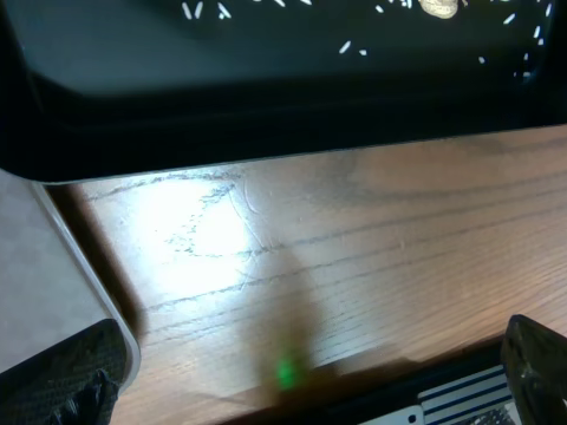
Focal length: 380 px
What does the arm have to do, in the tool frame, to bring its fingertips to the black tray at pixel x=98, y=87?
left by 9.3 centimeters, up by 5.1 centimeters, forward by 10.4 centimeters

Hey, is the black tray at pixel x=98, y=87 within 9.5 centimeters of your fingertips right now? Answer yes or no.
no

